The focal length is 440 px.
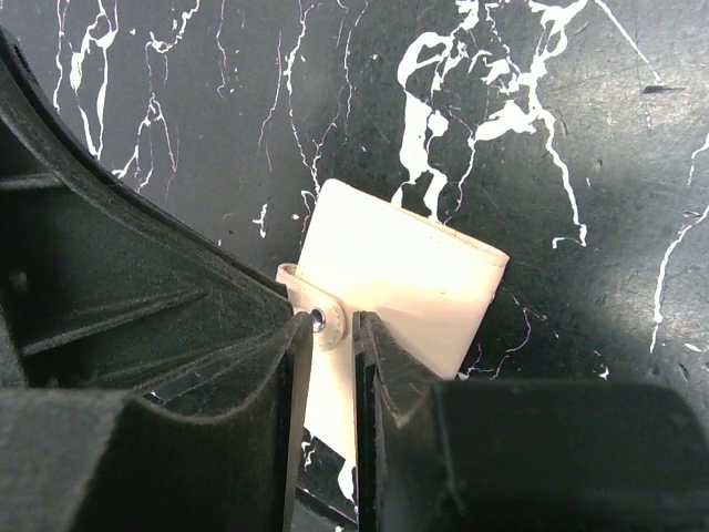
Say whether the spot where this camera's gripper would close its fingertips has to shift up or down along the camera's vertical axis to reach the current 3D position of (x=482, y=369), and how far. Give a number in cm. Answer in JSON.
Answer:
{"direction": "down", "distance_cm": 2.1}

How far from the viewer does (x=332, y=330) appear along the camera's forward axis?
0.539ft

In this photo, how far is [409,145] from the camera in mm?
162

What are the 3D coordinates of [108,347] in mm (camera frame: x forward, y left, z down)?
(125, 71, 22)

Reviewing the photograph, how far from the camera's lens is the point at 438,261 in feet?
0.480

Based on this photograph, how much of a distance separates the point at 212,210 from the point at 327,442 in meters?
0.124

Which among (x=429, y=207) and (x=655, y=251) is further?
(x=429, y=207)

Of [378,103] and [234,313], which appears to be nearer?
[234,313]

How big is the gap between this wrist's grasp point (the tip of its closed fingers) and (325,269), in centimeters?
2.6

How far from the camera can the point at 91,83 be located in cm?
24.8

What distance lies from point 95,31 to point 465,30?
0.685 feet

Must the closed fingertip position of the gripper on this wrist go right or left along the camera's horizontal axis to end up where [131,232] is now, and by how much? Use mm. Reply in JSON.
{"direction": "left", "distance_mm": 53}

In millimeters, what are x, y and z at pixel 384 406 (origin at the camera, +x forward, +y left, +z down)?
(67, -5, 21)

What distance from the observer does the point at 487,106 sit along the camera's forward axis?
14.6 cm

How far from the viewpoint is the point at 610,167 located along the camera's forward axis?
0.132 m

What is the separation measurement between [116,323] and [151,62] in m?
0.163

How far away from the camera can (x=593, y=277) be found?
14.0 centimetres

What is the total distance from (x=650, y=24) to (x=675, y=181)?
0.145 ft

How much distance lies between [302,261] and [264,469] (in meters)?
0.112

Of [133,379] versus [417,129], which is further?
[417,129]

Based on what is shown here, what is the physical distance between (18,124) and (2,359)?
54mm

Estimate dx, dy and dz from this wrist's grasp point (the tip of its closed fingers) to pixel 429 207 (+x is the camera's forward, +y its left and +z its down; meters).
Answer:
(0.013, -0.036, -0.040)

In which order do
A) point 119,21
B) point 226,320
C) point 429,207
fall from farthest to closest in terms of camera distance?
1. point 119,21
2. point 429,207
3. point 226,320

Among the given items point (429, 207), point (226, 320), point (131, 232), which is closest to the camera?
point (131, 232)

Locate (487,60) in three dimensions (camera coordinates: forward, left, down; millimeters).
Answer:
(143, -44, -69)

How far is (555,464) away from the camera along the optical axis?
3.1cm

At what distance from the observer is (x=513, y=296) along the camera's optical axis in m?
0.153
